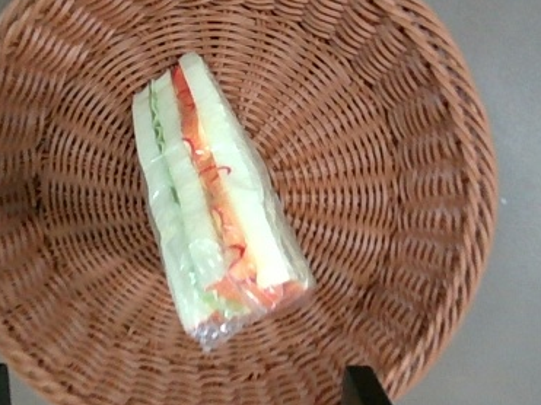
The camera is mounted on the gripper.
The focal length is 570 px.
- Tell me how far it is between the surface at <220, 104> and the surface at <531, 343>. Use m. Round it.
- 0.25 m
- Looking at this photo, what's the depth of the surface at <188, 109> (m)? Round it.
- 0.28 m
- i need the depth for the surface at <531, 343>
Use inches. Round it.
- 15 in
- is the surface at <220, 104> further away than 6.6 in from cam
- Yes
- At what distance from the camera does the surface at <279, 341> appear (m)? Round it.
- 0.35 m
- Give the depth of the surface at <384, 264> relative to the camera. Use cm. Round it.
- 35 cm
